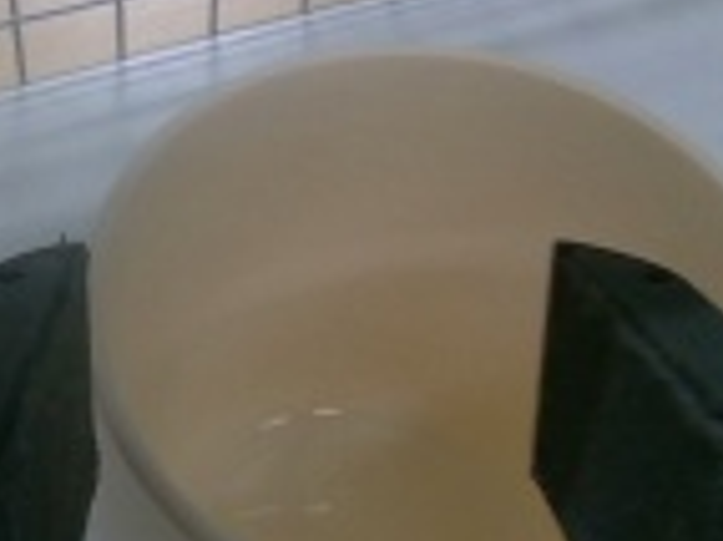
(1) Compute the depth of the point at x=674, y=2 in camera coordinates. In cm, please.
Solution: 31.7cm
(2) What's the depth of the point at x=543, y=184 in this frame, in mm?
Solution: 177mm
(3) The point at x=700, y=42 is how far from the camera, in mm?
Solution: 307mm
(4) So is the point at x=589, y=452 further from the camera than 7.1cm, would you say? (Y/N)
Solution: Y
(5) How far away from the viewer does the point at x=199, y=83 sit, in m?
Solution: 0.270m
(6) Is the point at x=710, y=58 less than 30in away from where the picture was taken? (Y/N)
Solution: Y
